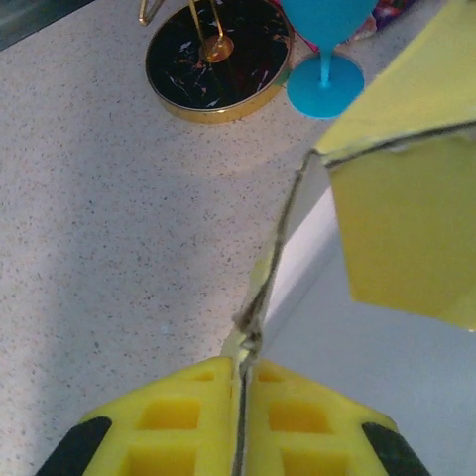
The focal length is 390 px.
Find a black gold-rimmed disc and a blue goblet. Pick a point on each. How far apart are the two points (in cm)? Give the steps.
Black gold-rimmed disc: at (201, 91), depth ≈ 38.2 cm
Blue goblet: at (322, 86), depth ≈ 37.6 cm
Difference across the image ≈ 11.9 cm
Depth difference = 38.2 - 37.6 = 0.6 cm
Total distance = √(difference across the image² + depth difference²) = √(11.9² + 0.6²) = 11.9 cm
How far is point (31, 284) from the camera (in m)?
0.375
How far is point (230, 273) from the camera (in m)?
0.340
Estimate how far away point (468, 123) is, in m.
0.067
